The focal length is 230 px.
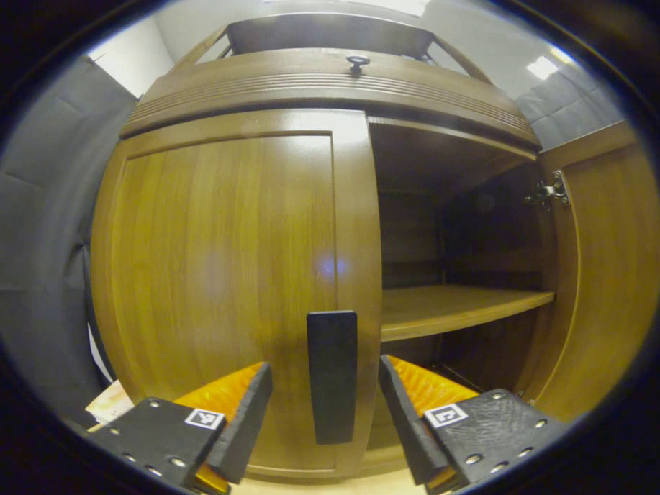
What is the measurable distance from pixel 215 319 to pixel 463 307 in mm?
266

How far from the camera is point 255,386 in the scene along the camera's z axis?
10.5cm

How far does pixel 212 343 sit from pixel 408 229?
1.660ft

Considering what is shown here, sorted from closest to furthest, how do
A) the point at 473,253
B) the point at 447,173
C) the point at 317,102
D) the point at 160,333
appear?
the point at 160,333 < the point at 317,102 < the point at 447,173 < the point at 473,253

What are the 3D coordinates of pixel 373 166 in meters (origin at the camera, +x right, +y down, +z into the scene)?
(0.037, -0.076, 0.177)

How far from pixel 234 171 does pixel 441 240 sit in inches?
21.13

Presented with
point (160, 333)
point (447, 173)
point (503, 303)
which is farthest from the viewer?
point (447, 173)

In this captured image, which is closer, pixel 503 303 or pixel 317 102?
pixel 317 102

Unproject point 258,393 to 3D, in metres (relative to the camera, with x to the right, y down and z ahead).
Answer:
(-0.041, 0.097, 0.104)

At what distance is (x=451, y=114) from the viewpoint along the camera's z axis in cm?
19.3

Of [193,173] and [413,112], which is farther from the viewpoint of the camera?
[413,112]

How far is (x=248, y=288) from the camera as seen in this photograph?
6.25 inches

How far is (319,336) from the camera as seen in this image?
0.474ft

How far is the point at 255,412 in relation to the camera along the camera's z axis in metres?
0.09

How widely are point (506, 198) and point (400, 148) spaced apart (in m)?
0.23

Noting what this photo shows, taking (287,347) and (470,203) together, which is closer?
(287,347)

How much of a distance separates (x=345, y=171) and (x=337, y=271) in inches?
3.49

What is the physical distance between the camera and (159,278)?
0.494 feet

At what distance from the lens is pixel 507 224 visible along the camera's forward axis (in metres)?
0.31

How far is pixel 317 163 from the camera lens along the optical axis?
0.17 metres

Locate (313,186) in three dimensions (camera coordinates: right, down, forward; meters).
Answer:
(-0.012, -0.053, 0.170)

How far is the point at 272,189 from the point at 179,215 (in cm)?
8.1

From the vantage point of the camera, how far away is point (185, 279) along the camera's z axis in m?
0.15
